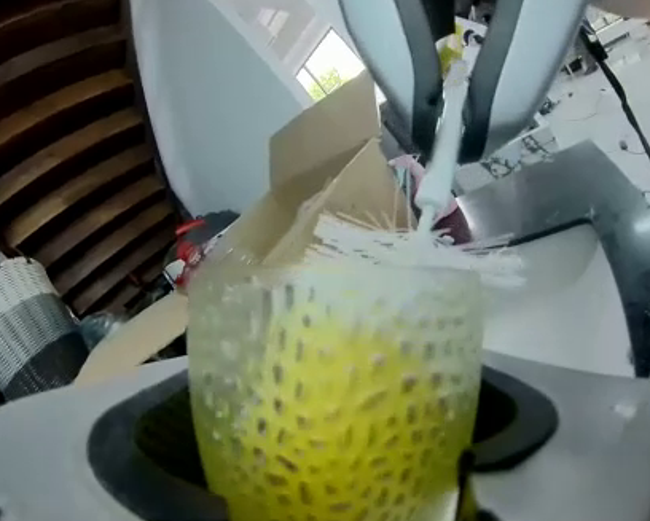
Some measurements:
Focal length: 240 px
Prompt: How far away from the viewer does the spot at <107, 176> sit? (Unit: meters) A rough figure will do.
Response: 1.23 meters.

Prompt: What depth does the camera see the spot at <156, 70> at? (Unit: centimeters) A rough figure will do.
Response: 104 centimeters.

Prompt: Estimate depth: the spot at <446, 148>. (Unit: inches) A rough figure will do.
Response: 2 inches.

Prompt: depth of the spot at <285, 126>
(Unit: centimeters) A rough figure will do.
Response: 91 centimeters.

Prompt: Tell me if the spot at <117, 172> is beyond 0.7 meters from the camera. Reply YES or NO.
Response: YES.

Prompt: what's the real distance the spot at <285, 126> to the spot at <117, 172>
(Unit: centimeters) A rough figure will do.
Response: 132 centimeters.

